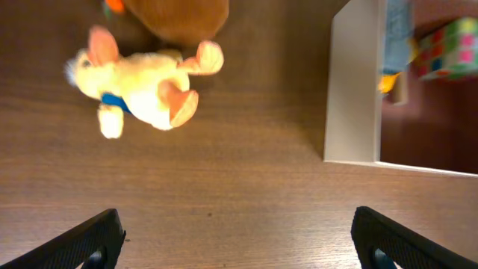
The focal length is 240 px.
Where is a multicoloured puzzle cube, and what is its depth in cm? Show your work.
Location: (447, 60)
Edge pixels: (447, 25), (447, 78)
Apparent span = 78 - 25 = 53 px
Actual span ≈ 6.6 cm
Distance from the camera = focal length × actual span / apparent span = 240 × 6.6 / 53 = 29.9 cm
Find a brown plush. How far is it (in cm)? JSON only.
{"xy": [187, 22], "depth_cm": 25.5}
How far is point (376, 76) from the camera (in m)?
0.222
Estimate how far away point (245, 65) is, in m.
0.307
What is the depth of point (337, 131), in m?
0.283
